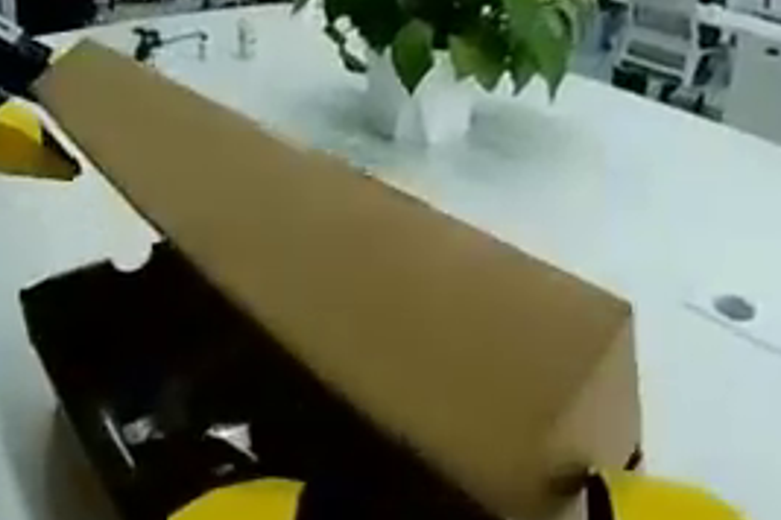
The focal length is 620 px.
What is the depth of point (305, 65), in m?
1.11
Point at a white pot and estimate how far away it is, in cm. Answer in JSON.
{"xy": [431, 115], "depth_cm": 76.8}
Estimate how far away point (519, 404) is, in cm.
10.9
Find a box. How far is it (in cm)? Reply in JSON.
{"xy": [489, 363], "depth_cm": 11.7}
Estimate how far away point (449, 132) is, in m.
0.80
